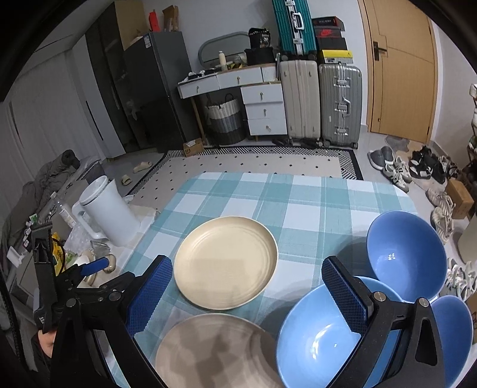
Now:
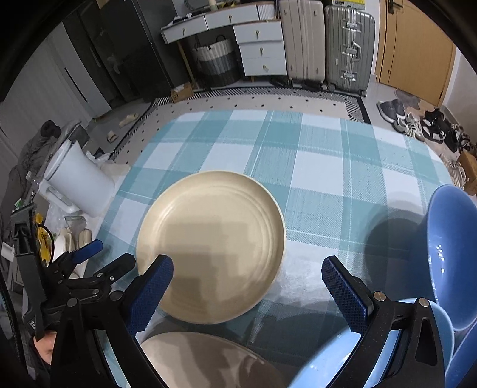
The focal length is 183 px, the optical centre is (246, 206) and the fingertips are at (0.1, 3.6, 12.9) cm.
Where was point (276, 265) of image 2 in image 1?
[270, 274]
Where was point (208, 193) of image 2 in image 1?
[226, 231]
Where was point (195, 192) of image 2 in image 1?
[216, 230]
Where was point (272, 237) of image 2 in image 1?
[269, 257]
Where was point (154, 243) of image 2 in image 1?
[186, 264]
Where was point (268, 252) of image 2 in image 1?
[265, 266]
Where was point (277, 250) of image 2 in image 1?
[271, 265]
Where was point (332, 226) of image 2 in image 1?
[310, 250]
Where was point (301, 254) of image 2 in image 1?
[288, 268]
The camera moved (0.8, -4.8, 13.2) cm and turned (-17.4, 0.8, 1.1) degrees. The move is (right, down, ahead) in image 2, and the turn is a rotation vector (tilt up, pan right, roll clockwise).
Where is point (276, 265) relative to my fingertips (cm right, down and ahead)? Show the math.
Match in image 1: (270, 274)
Lens distortion: small
With the camera's turn undone = (270, 274) rotated by (17.4, -0.8, -1.1) degrees = (267, 215)
Disparity in y = 215 - 265 = -50 px
Pixels from centre = 215 - 206 = 9 px
Depth = (focal length · move down - pixels from centre · move ahead) / disparity = (183 · (-4.8) - 9 · 13.2) / (-50) = (-878.4 - 118.8) / (-50) = -997.2 / (-50) = 19.9 cm
Right of the camera ≈ 3.4 cm
Down from the camera ≈ 6.7 cm
Offset = (right, down, depth) - fingertips = (3.4, 6.7, 19.9) - (0.1, 3.6, 12.9) = (3.3, 3.1, 7.0) cm
Between the fingers? no
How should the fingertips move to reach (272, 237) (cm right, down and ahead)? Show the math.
Match in image 1: (269, 257)
Lens distortion: small
With the camera's turn undone = (269, 257) rotated by (17.4, -0.8, -1.1) degrees = (266, 200)
Disparity in y = 200 - 237 = -37 px
Pixels from centre = 200 - 206 = -6 px
Depth = (focal length · move down - pixels from centre · move ahead) / disparity = (183 · (-4.8) - (-6) · 13.2) / (-37) = (-878.4 - (-79.2)) / (-37) = -799.2 / (-37) = 21.6 cm
Right of the camera = (x - centre x) · depth / focal length = (272 - 246) · 21.6 / 183 = 3.1 cm
Down from the camera = (y - centre y) · depth / focal length = (237 - 206) · 21.6 / 183 = 3.7 cm
Offset = (right, down, depth) - fingertips = (3.1, 3.7, 21.6) - (0.1, 3.6, 12.9) = (3.0, 0.1, 8.7) cm
Between the fingers? no
